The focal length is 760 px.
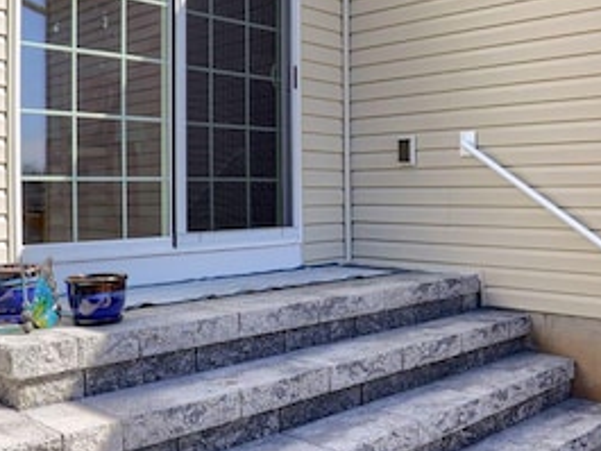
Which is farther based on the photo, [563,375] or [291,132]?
[291,132]

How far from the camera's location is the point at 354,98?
15.0ft

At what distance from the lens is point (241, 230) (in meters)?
4.15

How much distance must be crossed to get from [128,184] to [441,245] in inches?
67.2

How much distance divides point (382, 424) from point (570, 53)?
2008 mm

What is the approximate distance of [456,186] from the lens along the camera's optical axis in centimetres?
408

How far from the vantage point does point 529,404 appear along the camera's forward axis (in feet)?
11.1

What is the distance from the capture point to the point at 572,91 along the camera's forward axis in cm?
357

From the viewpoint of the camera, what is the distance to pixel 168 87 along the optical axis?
3.81 m

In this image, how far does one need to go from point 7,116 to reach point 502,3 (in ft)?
7.99

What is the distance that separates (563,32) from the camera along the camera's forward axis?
141 inches

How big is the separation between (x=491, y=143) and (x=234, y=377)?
6.34 feet

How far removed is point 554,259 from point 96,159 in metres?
2.25

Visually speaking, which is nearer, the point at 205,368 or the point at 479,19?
the point at 205,368

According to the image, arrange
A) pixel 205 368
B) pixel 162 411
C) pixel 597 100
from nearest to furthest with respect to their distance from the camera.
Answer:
pixel 162 411
pixel 205 368
pixel 597 100

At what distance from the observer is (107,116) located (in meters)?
3.61

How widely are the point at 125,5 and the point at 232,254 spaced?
4.48ft

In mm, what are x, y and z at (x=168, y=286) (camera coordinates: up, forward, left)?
(-292, 3720, 630)

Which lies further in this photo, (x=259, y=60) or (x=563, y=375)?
(x=259, y=60)

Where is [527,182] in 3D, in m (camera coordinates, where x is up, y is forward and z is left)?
(0.22, 3.77, -1.14)

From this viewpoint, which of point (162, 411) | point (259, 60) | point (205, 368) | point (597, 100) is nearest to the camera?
point (162, 411)

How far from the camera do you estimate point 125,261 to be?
364 centimetres

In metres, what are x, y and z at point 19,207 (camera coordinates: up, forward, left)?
(0.08, 3.25, 1.18)
